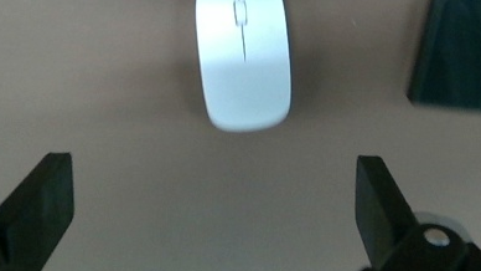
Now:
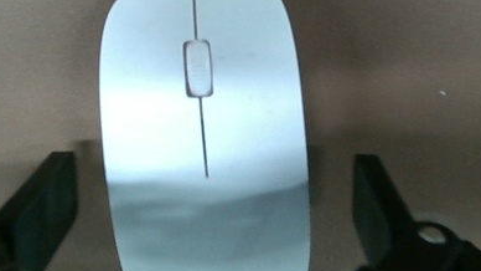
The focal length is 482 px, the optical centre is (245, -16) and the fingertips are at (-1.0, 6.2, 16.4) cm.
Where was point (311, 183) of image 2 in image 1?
[291, 68]
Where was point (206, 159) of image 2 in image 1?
[245, 53]
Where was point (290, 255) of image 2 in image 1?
[282, 96]
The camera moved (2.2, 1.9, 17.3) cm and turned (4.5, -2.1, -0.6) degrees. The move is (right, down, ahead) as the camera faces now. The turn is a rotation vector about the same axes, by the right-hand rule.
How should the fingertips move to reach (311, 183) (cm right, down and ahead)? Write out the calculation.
In image 1: (291, 68)
Lens distortion: small
Without the rotation = (291, 68) rotated by (-4.5, 2.1, 0.6) degrees = (309, 109)
Parallax in y = 109 − 183 = -74 px
Pixels from centre = 109 − (-16) = 125 px
Depth = (focal length × move down − pixels from centre × move ahead) ÷ parallax = (482 × 1.9 − 125 × 17.3) ÷ (-74) = (915.8 − 2162.5) ÷ (-74) = -1246.7 ÷ (-74) = 16.8 cm
Right of the camera = (x − centre x) × depth ÷ focal length = (311 − 245) × 16.8 ÷ 482 = 2.3 cm
Down from the camera = (y − centre y) × depth ÷ focal length = (183 − (-16)) × 16.8 ÷ 482 = 6.9 cm
From the fingertips = (right, down, depth) − fingertips = (2.3, 6.9, 16.8) − (-1.0, 6.2, 16.4) = (3.3, 0.7, 0.4) cm
Between the fingers? maybe
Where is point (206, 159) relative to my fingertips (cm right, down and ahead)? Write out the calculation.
In image 1: (245, 53)
Lens distortion: small
Without the rotation = (245, 53) rotated by (-4.5, 2.1, 0.6) degrees = (262, 92)
Parallax in y = 92 − 159 = -67 px
Pixels from centre = 92 − (-16) = 108 px
Depth = (focal length × move down − pixels from centre × move ahead) ÷ parallax = (482 × 1.9 − 108 × 17.3) ÷ (-67) = (915.8 − 1868.4) ÷ (-67) = -952.6 ÷ (-67) = 14.2 cm
Right of the camera = (x − centre x) × depth ÷ focal length = (206 − 245) × 14.2 ÷ 482 = -1.1 cm
Down from the camera = (y − centre y) × depth ÷ focal length = (159 − (-16)) × 14.2 ÷ 482 = 5.2 cm
From the fingertips = (right, down, depth) − fingertips = (-1.1, 5.2, 14.2) − (-1.0, 6.2, 16.4) = (-0.1, -1.0, -2.2) cm
Between the fingers? maybe
